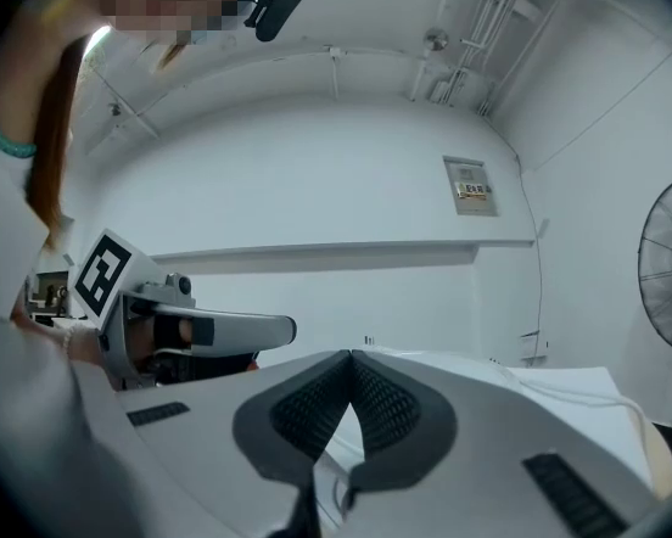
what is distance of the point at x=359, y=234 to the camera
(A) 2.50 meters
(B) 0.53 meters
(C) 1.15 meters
(C)
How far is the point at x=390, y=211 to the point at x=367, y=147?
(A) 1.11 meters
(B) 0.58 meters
(B)
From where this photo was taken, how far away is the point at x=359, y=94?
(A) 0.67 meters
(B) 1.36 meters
(B)
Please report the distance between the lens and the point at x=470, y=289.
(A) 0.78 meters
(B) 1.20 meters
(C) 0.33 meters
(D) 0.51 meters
(B)
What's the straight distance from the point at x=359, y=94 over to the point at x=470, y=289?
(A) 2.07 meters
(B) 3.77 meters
(A)
